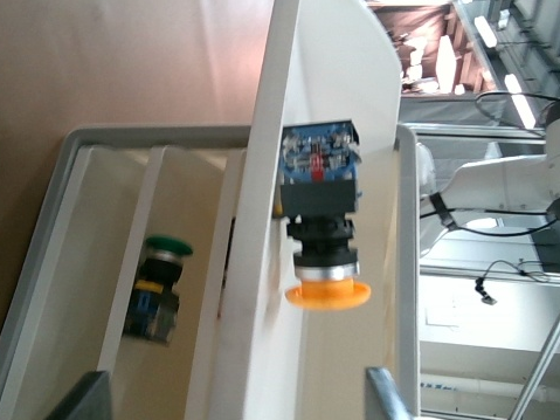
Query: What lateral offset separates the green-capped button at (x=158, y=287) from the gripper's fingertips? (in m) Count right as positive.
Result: -0.070
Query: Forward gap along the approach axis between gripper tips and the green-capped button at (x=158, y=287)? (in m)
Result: 0.165
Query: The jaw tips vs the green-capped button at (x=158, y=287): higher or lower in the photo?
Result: lower
